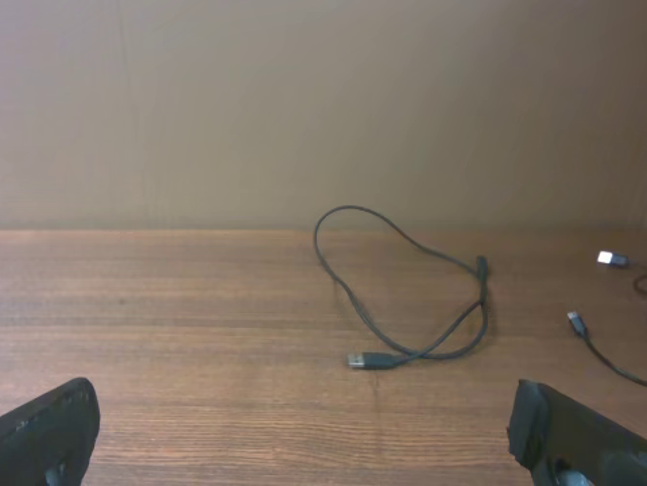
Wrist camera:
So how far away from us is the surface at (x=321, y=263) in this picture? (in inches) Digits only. 21.1
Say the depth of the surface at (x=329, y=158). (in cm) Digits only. 60.3
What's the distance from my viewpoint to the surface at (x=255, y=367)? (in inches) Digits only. 14.7
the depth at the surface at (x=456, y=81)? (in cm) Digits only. 56.4
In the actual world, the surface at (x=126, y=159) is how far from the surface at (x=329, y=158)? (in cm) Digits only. 28.1
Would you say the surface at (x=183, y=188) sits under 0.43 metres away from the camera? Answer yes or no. No.
